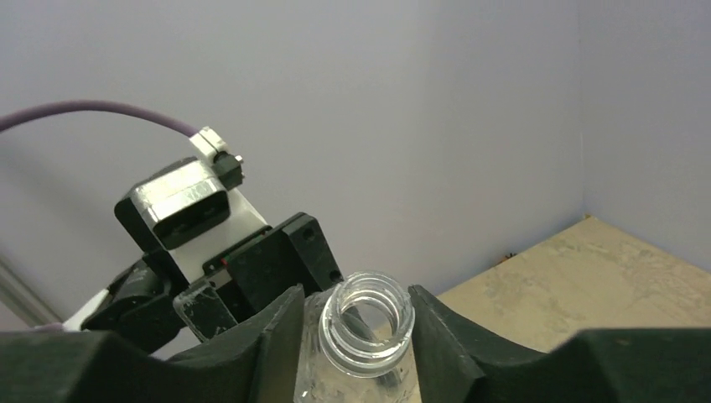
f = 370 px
<question>Give the depth of pixel [653, 107] relative to the camera.
1: 0.597 m 2: 1.297 m 3: 0.880 m</question>
<answer>1: 0.597 m</answer>
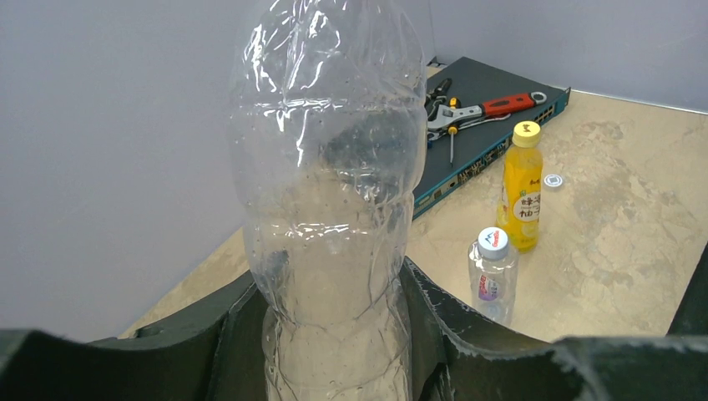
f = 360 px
<question>Give the depth of pixel [117, 241] relative to the camera.
1: 0.623 m 2: 0.190 m 3: 0.344 m</question>
<answer>1: 0.623 m</answer>
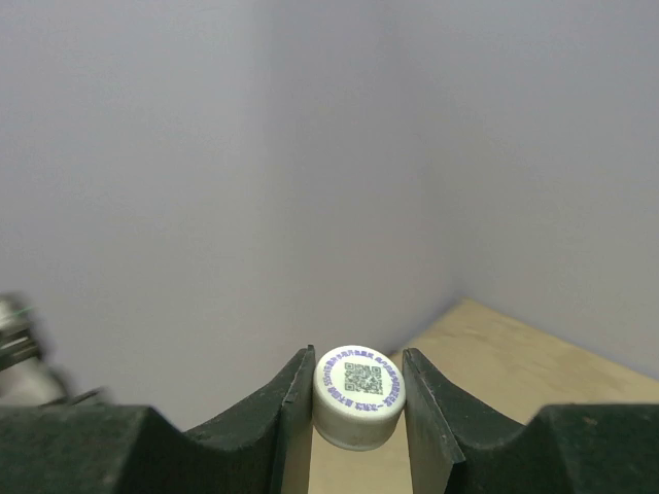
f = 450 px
<question>Give the depth of pixel [630, 303] relative to the camera.
1: 0.365 m 2: 1.088 m 3: 0.630 m</question>
<answer>3: 0.630 m</answer>
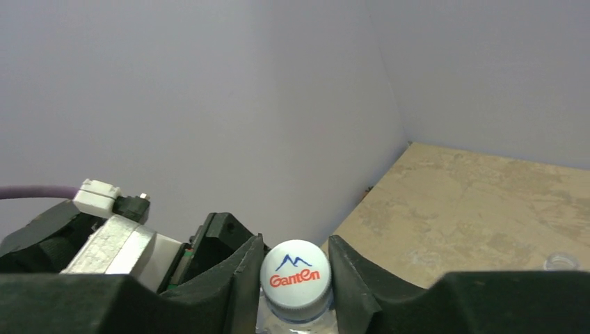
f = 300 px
<question>Give the depth of pixel [14, 210] relative to the camera.
1: 0.441 m 2: 0.712 m</question>
<answer>1: 0.441 m</answer>
